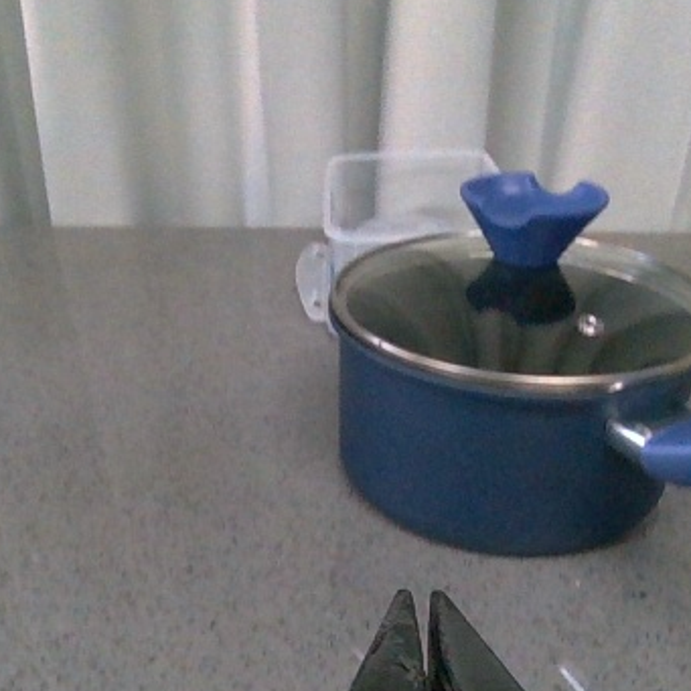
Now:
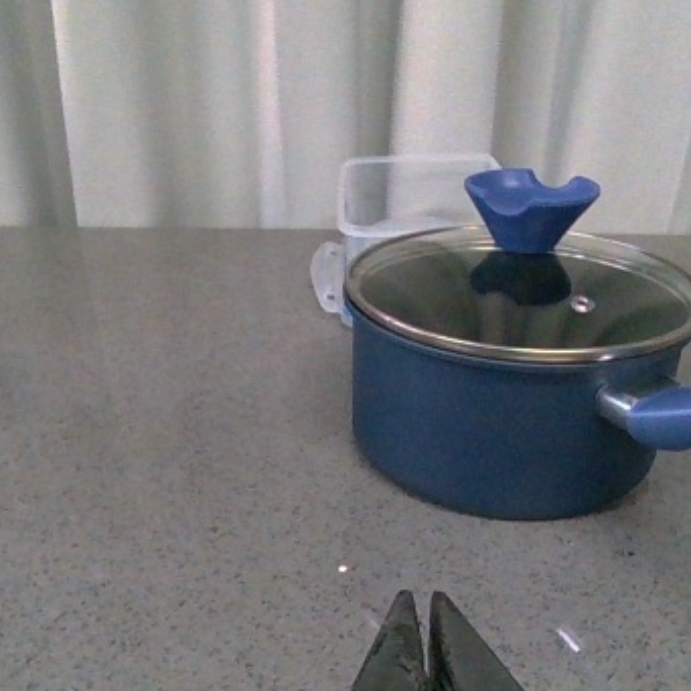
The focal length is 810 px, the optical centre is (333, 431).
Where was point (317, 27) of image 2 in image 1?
[301, 16]
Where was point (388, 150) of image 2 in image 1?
[376, 145]
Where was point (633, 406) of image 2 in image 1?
[647, 439]
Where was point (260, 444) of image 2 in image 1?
[240, 470]
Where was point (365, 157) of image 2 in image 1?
[353, 153]
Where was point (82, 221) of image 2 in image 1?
[56, 220]
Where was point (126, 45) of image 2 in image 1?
[100, 35]
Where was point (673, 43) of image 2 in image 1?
[675, 33]
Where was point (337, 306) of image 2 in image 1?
[323, 316]
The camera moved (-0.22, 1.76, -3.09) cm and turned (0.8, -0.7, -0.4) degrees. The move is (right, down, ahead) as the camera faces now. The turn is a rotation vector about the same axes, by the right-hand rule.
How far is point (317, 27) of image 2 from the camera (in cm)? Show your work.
Same point in image 1: (301, 16)
Lens distortion: small
Corrected for the turn = (301, 16) rotated by (-0.8, 0.7, 0.4) degrees = (314, 30)
Shift in x = 314 - 317 = -3 px, too small to triangulate
Depth by eye ≈ 68.9 cm
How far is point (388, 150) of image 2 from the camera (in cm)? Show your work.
Same point in image 1: (376, 145)
Lens distortion: small
Corrected for the turn = (376, 145) rotated by (-0.8, 0.7, 0.4) degrees = (388, 158)
Shift in y = 158 - 150 = 8 px, too small to triangulate
Depth by eye ≈ 74.8 cm
